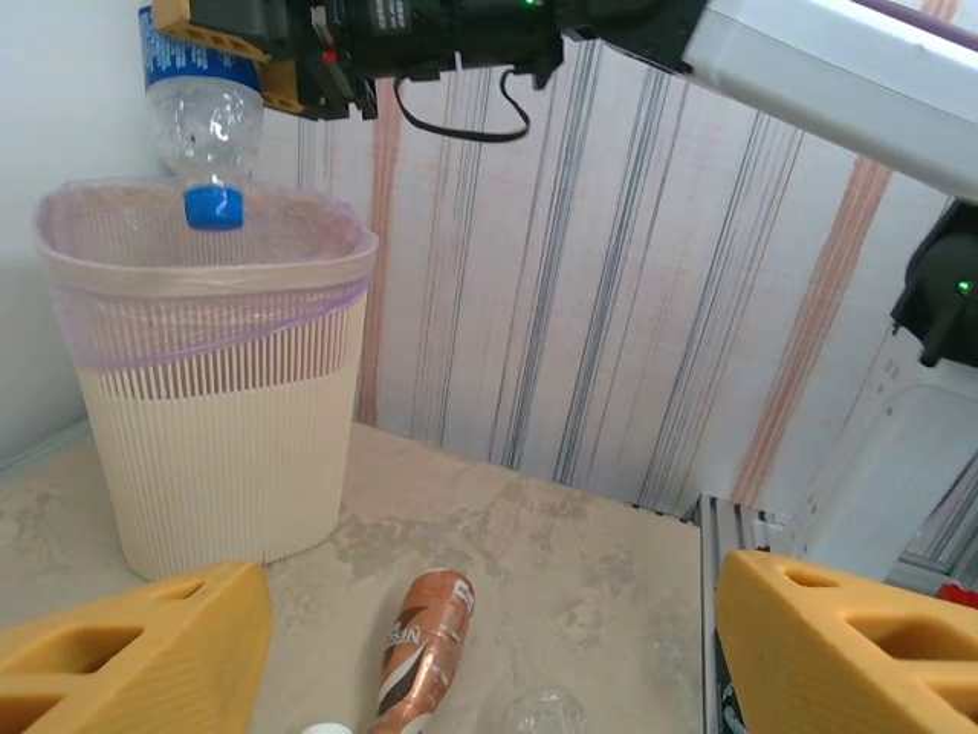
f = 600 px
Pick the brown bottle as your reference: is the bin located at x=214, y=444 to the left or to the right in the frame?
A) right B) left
B)

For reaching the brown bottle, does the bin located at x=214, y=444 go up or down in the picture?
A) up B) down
B)

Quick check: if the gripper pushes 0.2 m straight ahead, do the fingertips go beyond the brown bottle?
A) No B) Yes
A)

